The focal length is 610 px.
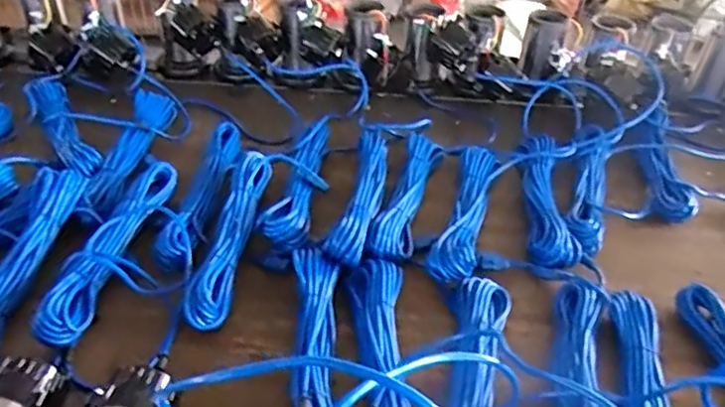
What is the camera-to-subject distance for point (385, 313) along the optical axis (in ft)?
2.802

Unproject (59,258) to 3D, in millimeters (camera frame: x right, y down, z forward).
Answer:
(-462, 84, 930)

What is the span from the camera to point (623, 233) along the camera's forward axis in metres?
1.077

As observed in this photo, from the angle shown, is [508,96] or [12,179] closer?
[12,179]

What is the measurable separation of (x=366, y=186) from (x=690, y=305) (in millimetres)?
526

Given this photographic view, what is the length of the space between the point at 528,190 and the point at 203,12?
0.789 m

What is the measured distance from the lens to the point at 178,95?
1.429m

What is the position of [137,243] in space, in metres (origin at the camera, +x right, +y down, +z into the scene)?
(-0.358, 0.064, 0.973)

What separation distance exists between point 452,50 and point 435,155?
0.899ft

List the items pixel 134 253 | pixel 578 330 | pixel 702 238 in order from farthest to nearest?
pixel 702 238 > pixel 134 253 > pixel 578 330

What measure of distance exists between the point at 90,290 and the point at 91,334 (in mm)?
61

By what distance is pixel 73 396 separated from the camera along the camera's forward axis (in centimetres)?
75.6

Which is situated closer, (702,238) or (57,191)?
(57,191)

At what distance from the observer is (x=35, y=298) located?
866 millimetres

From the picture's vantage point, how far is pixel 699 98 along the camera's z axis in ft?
4.685

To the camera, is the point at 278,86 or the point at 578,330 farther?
the point at 278,86

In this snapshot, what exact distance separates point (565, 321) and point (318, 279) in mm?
354

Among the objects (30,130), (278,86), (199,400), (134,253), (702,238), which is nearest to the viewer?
(199,400)

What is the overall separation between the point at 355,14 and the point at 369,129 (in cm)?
30.6

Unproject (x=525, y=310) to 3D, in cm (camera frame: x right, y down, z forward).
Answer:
(24.6, 16.1, 92.0)

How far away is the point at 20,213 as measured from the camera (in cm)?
98.1

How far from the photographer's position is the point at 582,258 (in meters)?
0.963

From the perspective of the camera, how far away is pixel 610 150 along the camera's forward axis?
1200 mm
